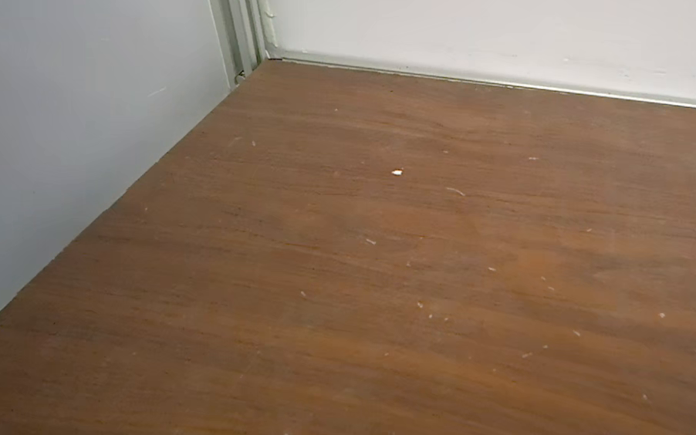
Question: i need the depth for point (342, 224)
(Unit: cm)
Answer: Close to 31.8 cm.

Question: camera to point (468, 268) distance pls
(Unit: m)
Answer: Close to 0.281 m.

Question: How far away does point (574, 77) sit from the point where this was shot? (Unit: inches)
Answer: Estimated at 17.2 in.

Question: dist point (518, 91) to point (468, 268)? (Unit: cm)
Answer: They're about 22.9 cm apart.

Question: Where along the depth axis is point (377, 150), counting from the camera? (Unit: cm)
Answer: It's roughly 37.8 cm from the lens.

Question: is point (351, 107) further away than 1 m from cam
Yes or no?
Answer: No.

